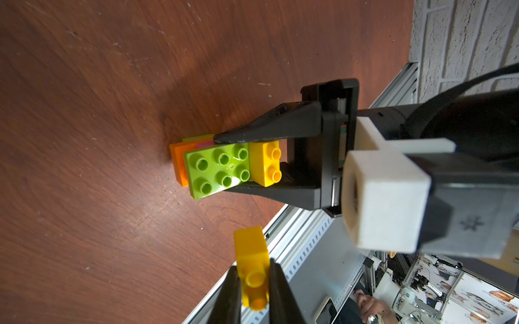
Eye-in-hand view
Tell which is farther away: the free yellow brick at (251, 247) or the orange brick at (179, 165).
The orange brick.

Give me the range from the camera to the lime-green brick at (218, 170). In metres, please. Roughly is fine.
0.14 metres.

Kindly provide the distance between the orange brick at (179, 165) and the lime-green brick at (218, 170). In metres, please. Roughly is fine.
0.04 metres.

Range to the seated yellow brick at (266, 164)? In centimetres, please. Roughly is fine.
14 centimetres.

